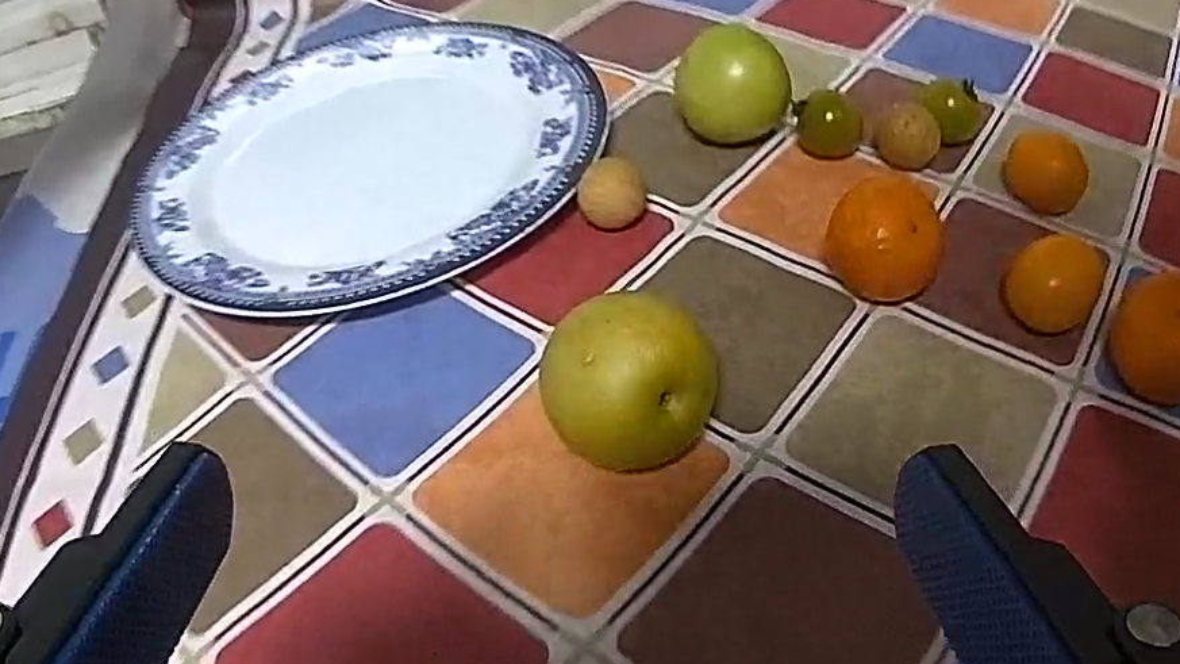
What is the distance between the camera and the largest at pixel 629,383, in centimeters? 20.7 cm, roughly.
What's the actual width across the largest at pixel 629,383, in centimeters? Best guess: 4.7 cm.
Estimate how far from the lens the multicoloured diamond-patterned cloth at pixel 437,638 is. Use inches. I'd estimate 7.6 in.
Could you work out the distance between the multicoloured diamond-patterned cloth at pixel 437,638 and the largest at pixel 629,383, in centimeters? Just about 8.4 cm.
